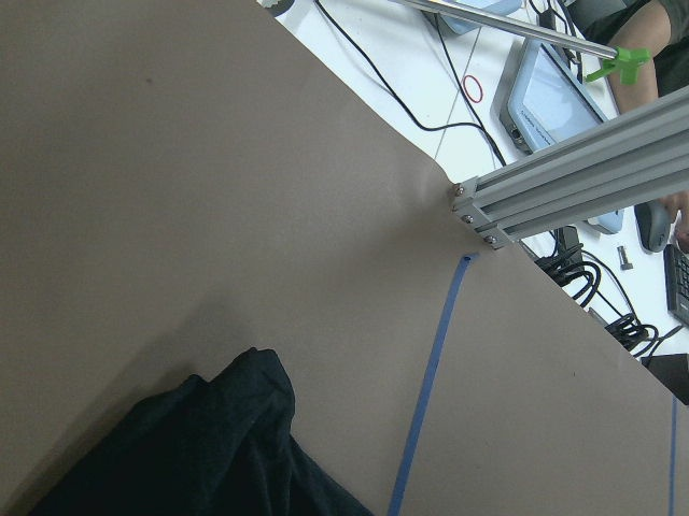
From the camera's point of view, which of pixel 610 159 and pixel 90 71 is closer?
pixel 90 71

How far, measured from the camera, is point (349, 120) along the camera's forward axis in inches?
15.66

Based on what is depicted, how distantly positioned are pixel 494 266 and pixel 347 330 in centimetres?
18.4

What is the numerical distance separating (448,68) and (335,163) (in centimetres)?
39.0

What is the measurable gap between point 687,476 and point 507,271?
37.9 centimetres

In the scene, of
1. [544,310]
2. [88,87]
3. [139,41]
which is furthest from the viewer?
[544,310]

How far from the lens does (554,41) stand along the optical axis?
74.7cm

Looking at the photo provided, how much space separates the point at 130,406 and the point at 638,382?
557 mm

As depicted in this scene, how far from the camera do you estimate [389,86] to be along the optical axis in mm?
603

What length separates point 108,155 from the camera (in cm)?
28.0

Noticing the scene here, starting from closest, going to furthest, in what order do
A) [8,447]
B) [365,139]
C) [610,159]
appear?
[8,447] < [610,159] < [365,139]

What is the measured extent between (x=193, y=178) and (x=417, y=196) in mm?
193

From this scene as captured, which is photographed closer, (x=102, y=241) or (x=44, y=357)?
(x=44, y=357)

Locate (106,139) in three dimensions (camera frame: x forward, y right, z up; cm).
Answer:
(28.1, -13.4, 6.9)

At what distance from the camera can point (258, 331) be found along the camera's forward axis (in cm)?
31.1

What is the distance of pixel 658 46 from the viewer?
39.55 inches

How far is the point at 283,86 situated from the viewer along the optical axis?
366mm

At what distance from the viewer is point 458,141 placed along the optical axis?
66.0 centimetres

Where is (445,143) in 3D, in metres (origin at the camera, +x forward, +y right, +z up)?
(0.644, 0.129, 0.151)

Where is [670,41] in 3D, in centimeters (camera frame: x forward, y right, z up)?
(103.3, 67.6, 45.7)

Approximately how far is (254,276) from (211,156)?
81 millimetres

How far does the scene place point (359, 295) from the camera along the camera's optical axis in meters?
0.364
